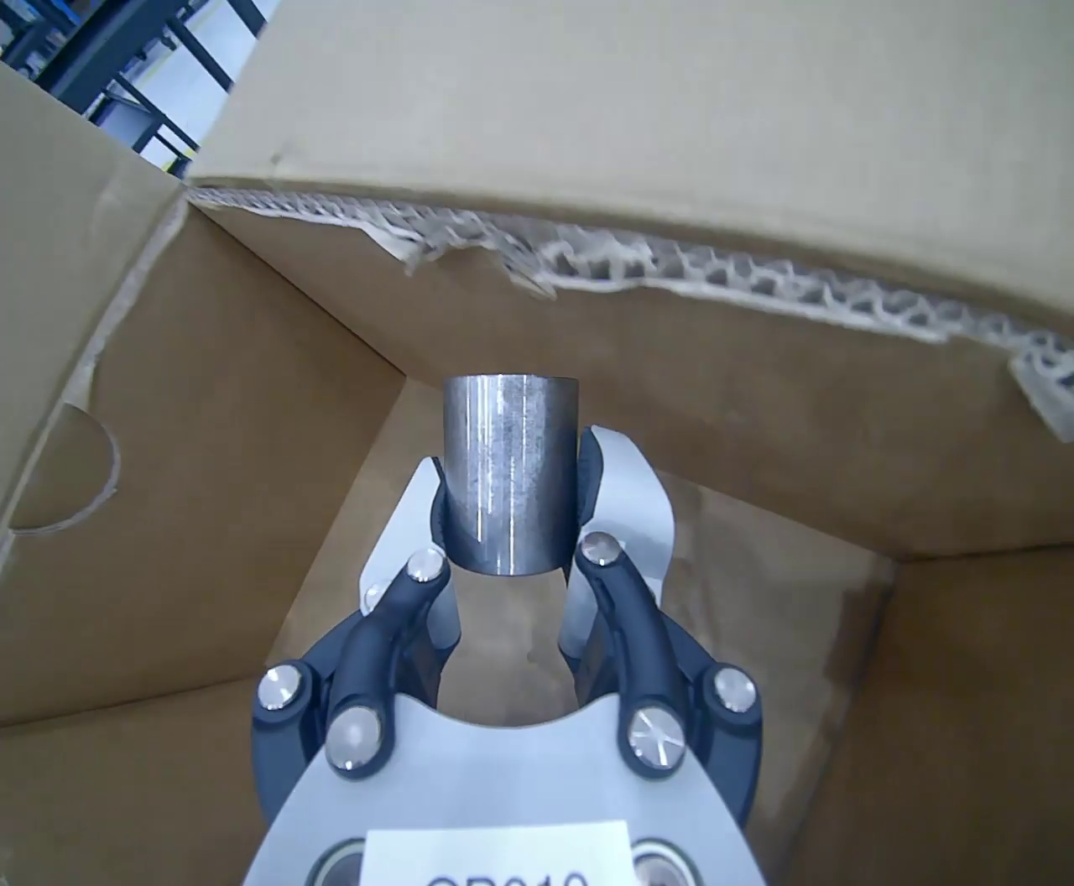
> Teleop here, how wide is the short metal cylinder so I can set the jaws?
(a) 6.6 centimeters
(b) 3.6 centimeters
(b) 3.6 centimeters
